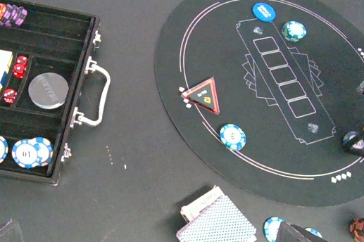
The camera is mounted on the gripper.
How far must the jaws travel forward to reach the level of the open case at column 72, row 107 in centimeters? Round it.
Answer: 31 centimetres
Where does the open case at column 72, row 107 sit laterally compared with the fingertips in centimeters? Round it.
Answer: 11 centimetres left
